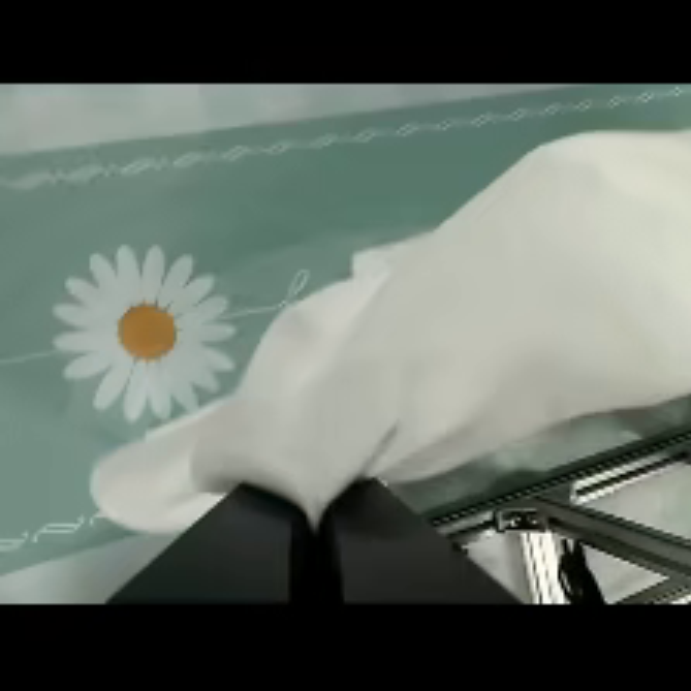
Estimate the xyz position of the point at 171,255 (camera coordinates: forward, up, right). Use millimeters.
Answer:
(505, 61, -118)

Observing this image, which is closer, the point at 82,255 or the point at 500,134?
the point at 82,255

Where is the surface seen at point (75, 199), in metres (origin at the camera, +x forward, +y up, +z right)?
(0.487, 0.096, -0.178)

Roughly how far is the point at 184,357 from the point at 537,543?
12.22 inches

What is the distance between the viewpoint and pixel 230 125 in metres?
0.532

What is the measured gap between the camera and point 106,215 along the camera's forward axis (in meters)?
0.493

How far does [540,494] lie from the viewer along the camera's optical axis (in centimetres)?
59.0

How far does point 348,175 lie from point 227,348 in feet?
0.530

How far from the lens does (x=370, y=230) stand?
56.2cm

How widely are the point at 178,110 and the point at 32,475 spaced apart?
10.48 inches

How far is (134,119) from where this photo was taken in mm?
508

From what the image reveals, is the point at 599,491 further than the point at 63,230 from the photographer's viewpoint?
Yes

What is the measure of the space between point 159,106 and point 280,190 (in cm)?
10.1

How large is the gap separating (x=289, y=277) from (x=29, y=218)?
17.7cm

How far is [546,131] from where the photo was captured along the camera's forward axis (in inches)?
24.85

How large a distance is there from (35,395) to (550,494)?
38.9 centimetres

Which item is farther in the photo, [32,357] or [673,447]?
[673,447]

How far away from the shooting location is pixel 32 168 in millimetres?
480

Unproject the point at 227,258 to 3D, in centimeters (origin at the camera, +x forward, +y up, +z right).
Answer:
(52.0, 6.1, -8.2)

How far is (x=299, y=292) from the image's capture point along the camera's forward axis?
0.538 meters

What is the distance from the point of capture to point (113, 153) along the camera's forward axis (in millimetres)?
500
